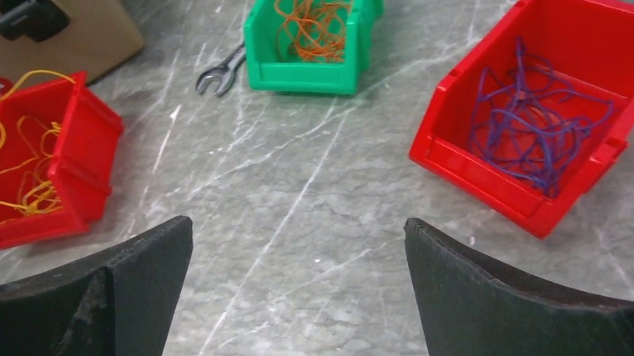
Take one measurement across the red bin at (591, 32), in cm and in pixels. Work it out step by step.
Actual size ≈ 12.2 cm
Edges: (475, 48), (627, 143)
Size in the image = √((627 - 475)² + (143 - 48)²) = 179 px
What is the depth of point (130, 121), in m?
0.470
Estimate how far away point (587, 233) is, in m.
0.274
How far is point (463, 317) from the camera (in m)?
0.092
